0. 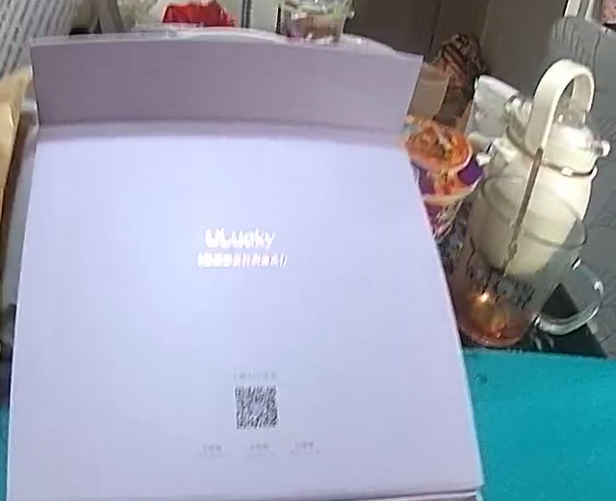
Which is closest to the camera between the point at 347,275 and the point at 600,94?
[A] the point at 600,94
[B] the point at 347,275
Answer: B
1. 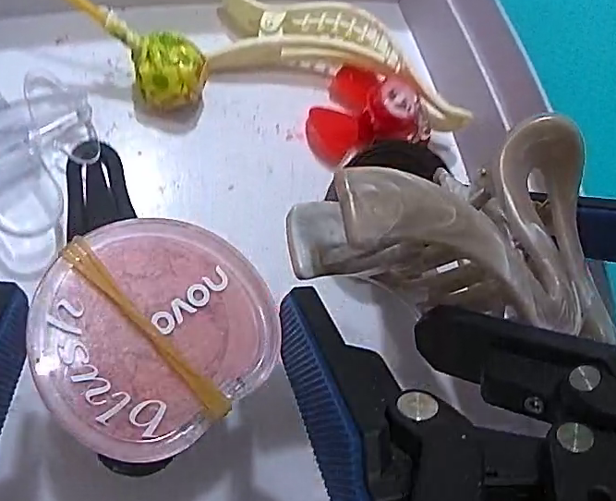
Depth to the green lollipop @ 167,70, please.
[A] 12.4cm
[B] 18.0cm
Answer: B
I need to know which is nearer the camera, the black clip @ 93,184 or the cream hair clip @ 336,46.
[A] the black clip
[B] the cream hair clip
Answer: A
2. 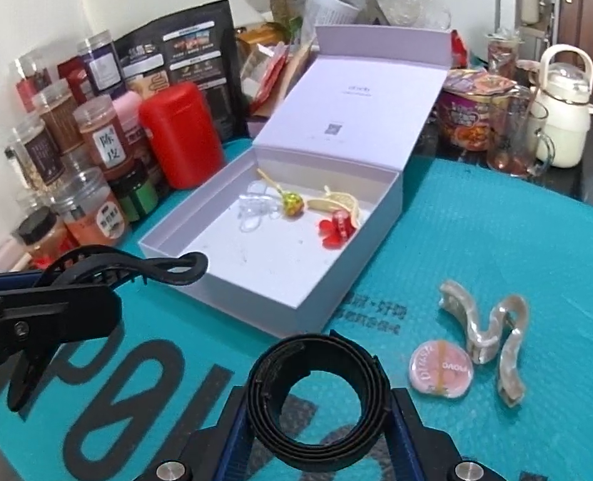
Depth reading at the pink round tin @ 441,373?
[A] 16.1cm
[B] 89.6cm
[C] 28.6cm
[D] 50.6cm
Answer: C
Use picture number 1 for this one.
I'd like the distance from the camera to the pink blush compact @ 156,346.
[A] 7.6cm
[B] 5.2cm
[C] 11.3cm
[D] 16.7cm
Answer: C
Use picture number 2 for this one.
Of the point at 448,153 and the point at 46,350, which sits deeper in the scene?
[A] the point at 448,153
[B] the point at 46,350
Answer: A
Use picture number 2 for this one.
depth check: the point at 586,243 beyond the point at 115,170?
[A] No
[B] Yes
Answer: A
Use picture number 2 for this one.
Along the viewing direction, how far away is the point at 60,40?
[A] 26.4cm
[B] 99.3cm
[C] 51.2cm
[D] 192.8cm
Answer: C
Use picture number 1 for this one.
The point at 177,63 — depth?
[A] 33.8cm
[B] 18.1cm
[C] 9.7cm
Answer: B
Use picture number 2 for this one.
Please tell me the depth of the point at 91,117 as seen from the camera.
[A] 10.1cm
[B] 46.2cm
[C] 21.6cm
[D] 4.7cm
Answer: B
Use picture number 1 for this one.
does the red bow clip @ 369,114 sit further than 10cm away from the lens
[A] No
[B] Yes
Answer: B
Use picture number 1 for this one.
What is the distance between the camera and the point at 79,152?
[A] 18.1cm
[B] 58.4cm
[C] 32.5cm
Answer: A
